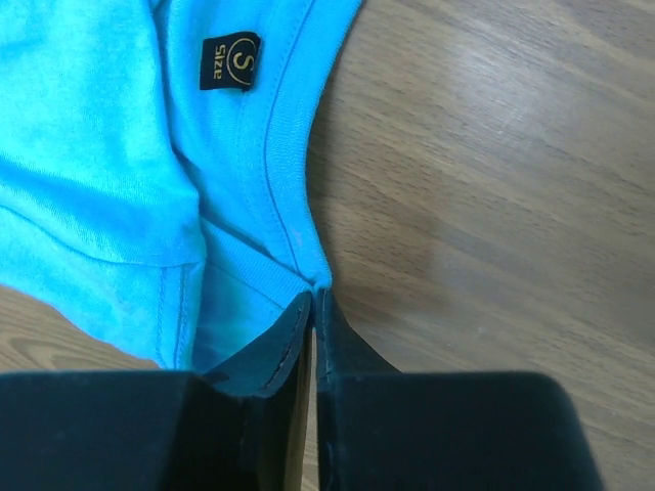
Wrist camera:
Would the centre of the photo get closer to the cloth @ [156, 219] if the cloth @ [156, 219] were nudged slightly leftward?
No

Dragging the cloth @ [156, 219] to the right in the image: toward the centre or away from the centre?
Toward the centre

